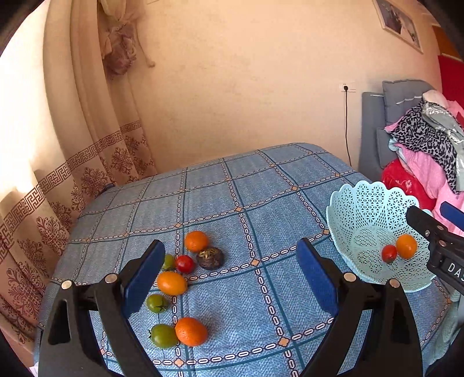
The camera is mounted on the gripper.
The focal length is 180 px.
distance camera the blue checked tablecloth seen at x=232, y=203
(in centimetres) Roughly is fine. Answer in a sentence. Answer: Looking through the camera, the blue checked tablecloth seen at x=232, y=203 is about 38 centimetres away.
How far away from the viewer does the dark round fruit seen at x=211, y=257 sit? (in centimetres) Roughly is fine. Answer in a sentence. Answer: The range from the camera to the dark round fruit seen at x=211, y=257 is 25 centimetres.
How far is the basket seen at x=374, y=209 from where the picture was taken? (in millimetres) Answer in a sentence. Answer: Measured from the camera, the basket seen at x=374, y=209 is 242 millimetres away.
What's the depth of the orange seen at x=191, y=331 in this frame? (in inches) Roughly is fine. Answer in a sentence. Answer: Measured from the camera, the orange seen at x=191, y=331 is 6 inches away.
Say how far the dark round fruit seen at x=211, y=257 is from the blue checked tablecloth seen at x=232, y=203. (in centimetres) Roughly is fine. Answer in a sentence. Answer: distance from the dark round fruit seen at x=211, y=257 to the blue checked tablecloth seen at x=232, y=203 is roughly 15 centimetres
